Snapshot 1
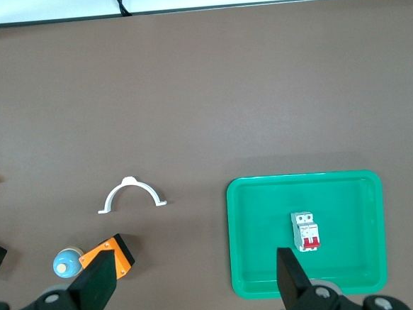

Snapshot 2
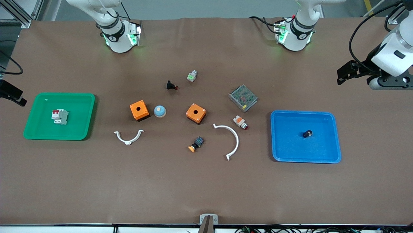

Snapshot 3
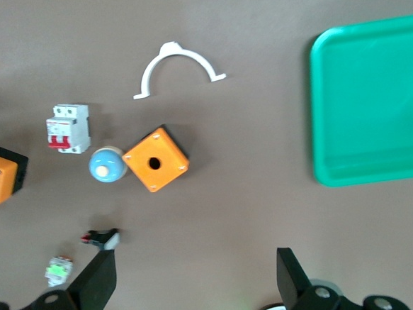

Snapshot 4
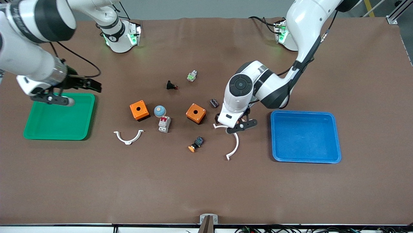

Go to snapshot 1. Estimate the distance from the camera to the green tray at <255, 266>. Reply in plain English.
It's roughly 612 millimetres from the lens.
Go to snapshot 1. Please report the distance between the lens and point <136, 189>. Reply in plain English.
It's about 626 millimetres away.
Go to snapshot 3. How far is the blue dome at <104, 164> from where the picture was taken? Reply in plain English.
Close to 467 millimetres.
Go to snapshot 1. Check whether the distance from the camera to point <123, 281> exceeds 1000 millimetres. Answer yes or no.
no
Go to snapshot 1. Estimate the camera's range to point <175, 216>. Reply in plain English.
Around 622 millimetres.
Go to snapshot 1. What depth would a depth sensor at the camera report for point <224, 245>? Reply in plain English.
It's about 616 millimetres away.
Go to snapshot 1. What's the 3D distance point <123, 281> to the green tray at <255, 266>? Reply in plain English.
~303 millimetres
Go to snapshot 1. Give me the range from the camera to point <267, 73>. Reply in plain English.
Estimated at 609 millimetres.
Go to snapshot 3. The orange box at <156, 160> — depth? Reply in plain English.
Roughly 450 millimetres from the viewpoint.
